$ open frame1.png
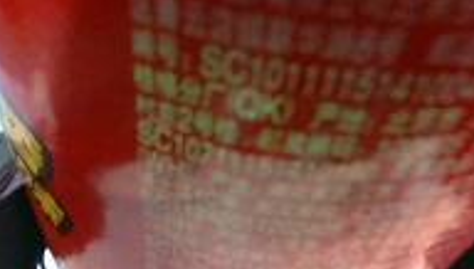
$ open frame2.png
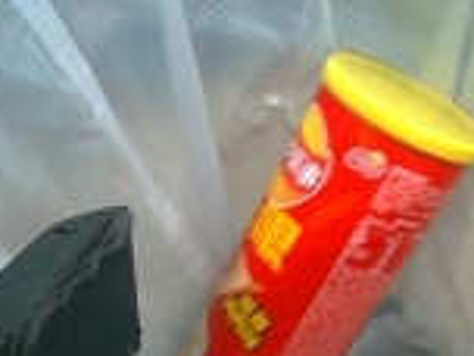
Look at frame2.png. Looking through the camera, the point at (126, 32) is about 8.8 in away.
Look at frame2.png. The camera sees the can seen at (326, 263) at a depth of 8.4 in.
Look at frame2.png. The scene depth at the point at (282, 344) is 8.8 in.
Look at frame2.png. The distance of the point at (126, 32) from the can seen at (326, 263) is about 3.8 in.
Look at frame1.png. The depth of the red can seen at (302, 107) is 1.7 in.
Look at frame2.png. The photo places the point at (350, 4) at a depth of 9.2 in.
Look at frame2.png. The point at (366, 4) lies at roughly 9.2 in from the camera.
